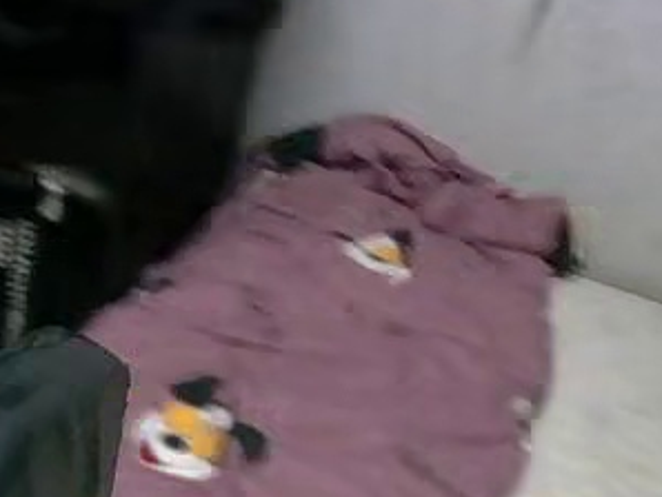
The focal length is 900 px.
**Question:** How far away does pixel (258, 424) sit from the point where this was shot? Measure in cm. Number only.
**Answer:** 75.7

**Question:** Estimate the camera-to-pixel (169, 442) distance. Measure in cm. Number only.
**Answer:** 72.0

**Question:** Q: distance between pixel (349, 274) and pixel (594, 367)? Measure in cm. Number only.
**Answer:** 31.2

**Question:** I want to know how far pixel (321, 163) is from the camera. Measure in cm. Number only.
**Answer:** 130.9

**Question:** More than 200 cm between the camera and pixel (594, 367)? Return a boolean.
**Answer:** false

